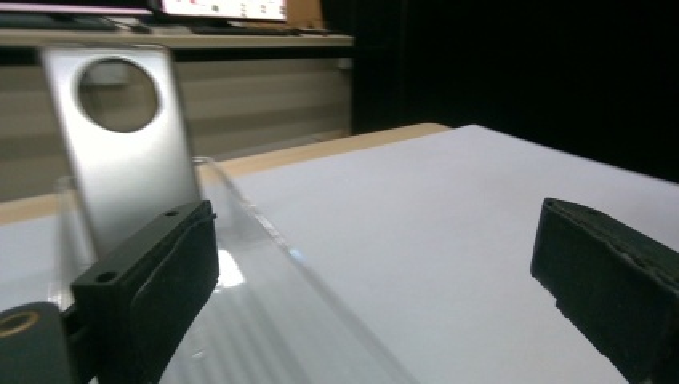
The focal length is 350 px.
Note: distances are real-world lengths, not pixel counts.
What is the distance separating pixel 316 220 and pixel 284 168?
0.13 meters

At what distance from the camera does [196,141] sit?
5.101 feet

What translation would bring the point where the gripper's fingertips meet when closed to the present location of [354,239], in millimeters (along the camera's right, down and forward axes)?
(4, 36, 207)

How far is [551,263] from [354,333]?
3.01 inches

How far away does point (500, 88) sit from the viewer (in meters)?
1.38

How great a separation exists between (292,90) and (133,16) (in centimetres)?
75.8

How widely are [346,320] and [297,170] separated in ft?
1.07

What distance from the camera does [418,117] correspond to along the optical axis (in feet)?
5.59

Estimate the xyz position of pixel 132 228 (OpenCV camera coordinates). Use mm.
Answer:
(-154, 27, 255)

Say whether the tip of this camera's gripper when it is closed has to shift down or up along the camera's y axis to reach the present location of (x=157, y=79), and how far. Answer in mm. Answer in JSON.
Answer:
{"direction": "up", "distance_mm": 91}

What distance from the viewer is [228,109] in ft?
5.27

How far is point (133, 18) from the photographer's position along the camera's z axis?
1.50 m

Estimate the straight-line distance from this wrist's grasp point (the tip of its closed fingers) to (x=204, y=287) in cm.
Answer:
5.4

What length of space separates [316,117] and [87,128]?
180.8 centimetres

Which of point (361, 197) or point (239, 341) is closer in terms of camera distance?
point (239, 341)

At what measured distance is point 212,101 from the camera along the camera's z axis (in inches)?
60.44

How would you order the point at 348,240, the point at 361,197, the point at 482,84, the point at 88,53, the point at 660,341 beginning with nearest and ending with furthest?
the point at 660,341 → the point at 88,53 → the point at 348,240 → the point at 361,197 → the point at 482,84

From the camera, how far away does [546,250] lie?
8.9cm

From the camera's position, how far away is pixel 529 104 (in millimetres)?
1299

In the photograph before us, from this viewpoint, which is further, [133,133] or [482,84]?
[482,84]

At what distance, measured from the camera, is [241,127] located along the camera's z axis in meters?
1.69

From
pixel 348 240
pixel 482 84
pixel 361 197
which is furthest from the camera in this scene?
pixel 482 84

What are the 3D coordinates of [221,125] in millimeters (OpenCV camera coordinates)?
(-549, -309, 1612)

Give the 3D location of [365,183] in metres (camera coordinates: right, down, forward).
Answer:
(0.032, -0.011, 0.430)

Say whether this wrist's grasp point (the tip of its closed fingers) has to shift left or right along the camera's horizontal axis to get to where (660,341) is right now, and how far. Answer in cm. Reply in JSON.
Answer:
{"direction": "right", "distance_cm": 4.7}

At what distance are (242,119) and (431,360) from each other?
5.338 feet

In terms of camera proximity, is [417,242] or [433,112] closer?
[417,242]
